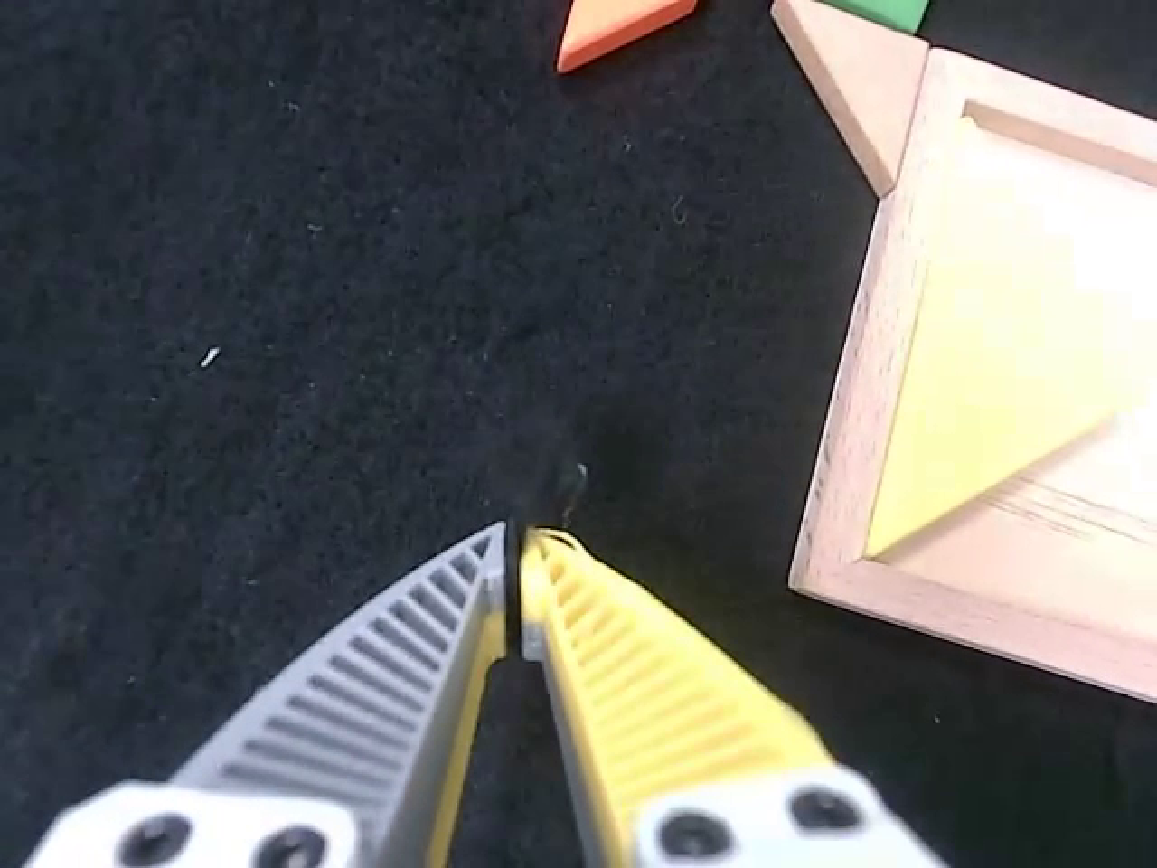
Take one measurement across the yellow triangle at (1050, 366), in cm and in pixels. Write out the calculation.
True size ≈ 5.2 cm
Opposite edges: (913, 337), (1145, 386)
Apparent size = √((1145 − 913)² + (386 − 337)²) = 237 px
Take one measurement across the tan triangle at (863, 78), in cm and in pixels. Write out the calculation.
True size ≈ 2.7 cm
Opposite edges: (823, 102), (926, 41)
Apparent size = √((926 − 823)² + (102 − 41)²) = 120 px
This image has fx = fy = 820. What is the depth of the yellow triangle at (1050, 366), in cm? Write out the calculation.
Depth = focal length × true size ÷ apparent size = 820 × 5.2 ÷ 237 = 18.0 cm
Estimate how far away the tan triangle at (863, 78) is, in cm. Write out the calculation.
Depth = focal length × true size ÷ apparent size = 820 × 2.7 ÷ 120 = 18.4 cm
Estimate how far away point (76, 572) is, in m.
0.15
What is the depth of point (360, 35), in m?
0.17
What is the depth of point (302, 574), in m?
0.15
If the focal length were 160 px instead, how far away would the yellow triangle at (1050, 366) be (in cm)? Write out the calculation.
Depth = focal length × true size ÷ apparent size = 160 × 5.2 ÷ 237 = 3.5 cm
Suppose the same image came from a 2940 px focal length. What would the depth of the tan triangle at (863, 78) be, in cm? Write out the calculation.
Depth = focal length × true size ÷ apparent size = 2940 × 2.7 ÷ 120 = 66.2 cm
